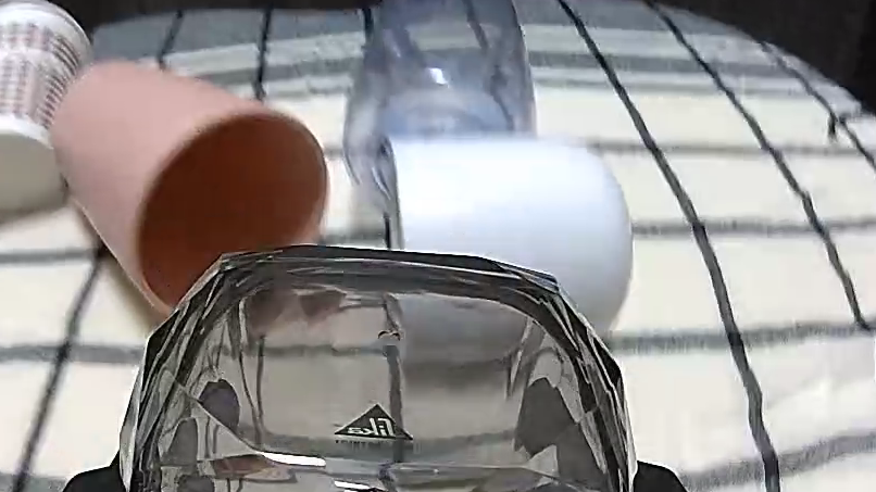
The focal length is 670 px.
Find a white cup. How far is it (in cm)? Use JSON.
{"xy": [545, 205], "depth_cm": 17.2}
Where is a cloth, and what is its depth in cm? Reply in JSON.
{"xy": [816, 371], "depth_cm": 19.0}
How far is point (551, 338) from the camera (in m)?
0.092
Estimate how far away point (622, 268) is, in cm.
17.5
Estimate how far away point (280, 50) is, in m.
0.374
